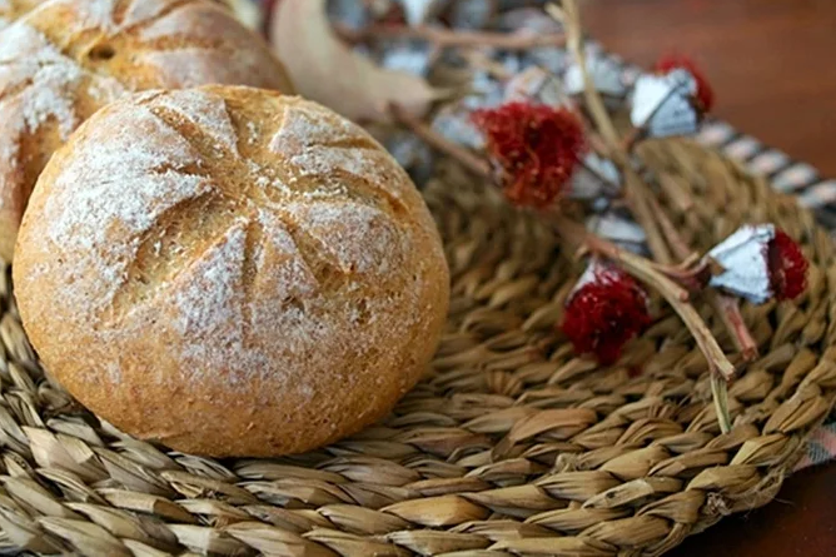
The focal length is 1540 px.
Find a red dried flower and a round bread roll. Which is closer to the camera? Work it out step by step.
Red dried flower: at (532, 149), depth ≈ 45.7 cm
Round bread roll: at (230, 270), depth ≈ 38.1 cm
Comparison: 38.1 < 45.7
Answer: round bread roll
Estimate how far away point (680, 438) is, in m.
0.40
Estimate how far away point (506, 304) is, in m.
0.48
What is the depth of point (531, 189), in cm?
45.8
